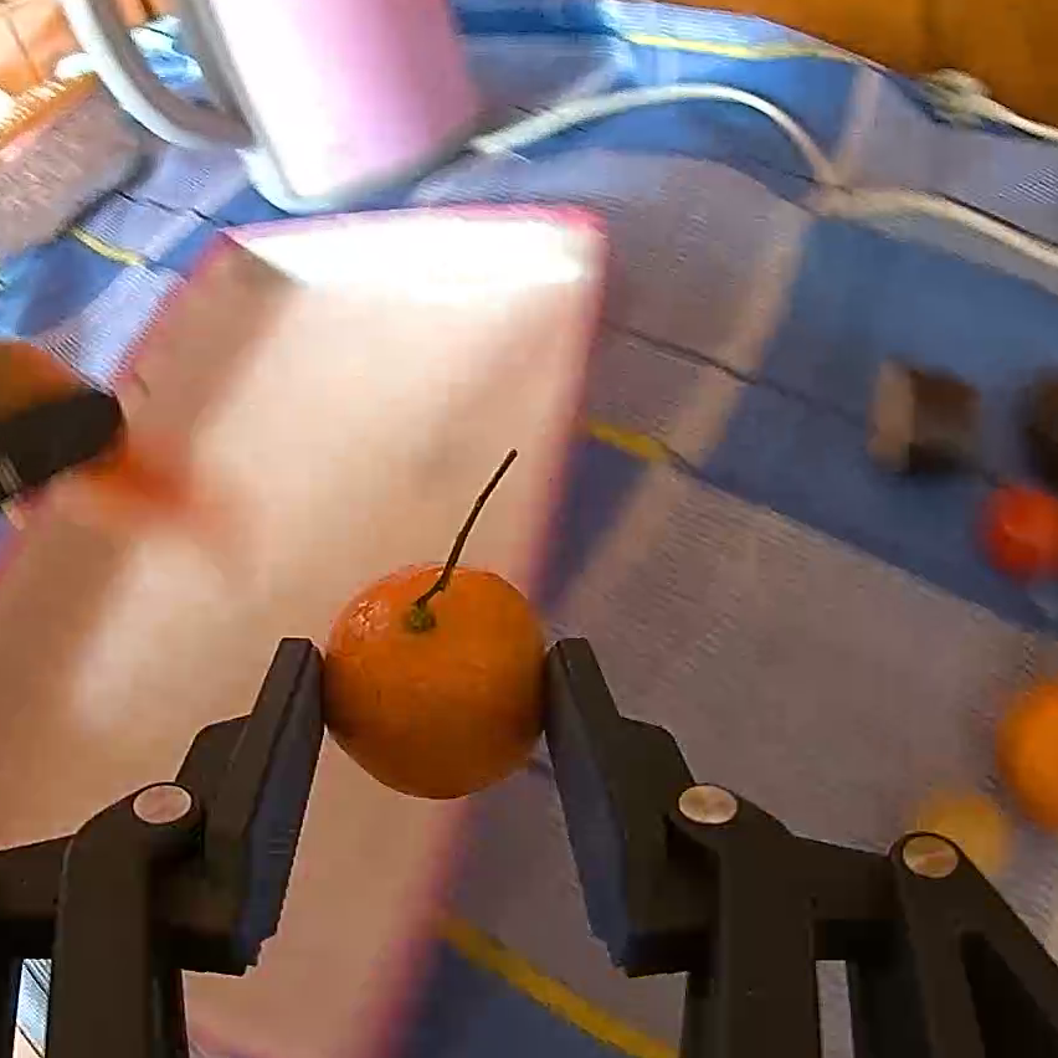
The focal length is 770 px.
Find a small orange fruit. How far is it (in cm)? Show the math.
Pixel: (437, 655)
Endpoints: (327, 647), (536, 616)
Apparent span = √((536 − 327)² + (647 − 616)²) = 211 px
True span ≈ 3.3 cm
Depth = focal length × true span ÷ apparent span = 770 × 3.3 ÷ 211 = 12.0 cm
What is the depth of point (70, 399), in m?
0.154
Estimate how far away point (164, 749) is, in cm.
20.9
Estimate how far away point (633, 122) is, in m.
0.370
